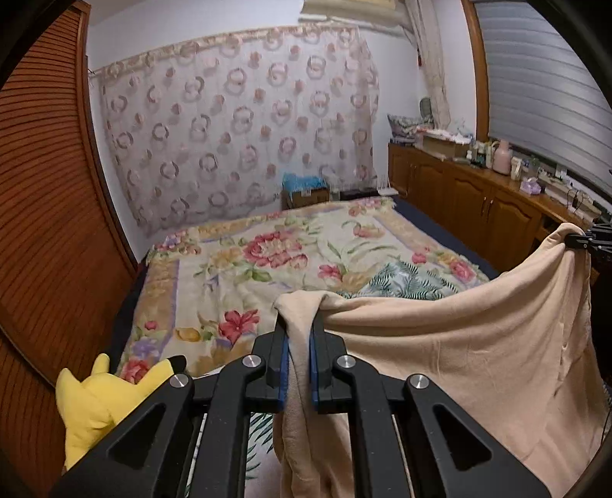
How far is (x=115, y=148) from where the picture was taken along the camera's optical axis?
130.0cm

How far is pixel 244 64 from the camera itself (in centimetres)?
135.0

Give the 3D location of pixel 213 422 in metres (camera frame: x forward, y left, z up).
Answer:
(0.048, 0.024, -0.046)

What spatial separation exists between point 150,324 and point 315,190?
4.810 feet

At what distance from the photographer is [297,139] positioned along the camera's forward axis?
1.769 m

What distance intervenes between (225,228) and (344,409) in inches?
49.08

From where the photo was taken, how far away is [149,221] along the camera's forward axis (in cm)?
168.2

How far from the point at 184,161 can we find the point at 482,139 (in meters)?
2.380

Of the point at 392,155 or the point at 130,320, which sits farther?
the point at 392,155

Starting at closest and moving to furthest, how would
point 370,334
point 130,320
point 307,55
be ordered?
point 370,334, point 130,320, point 307,55

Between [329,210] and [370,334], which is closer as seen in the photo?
[370,334]

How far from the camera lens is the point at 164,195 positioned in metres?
1.635

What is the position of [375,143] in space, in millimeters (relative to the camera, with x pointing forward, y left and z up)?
(1991, -646, 981)

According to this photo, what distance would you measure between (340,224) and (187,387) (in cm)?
115.7

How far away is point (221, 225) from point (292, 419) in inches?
50.27

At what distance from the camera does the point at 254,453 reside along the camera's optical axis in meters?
0.179

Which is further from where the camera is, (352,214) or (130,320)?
(352,214)

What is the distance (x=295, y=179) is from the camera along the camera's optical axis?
1875mm

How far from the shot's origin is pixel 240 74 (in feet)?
4.550

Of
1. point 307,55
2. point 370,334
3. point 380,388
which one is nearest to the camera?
point 380,388

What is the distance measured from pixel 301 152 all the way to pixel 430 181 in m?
1.062

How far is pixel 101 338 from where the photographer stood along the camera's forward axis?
0.551 m

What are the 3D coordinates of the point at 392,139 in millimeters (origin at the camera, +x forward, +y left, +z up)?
(2008, -829, 1048)
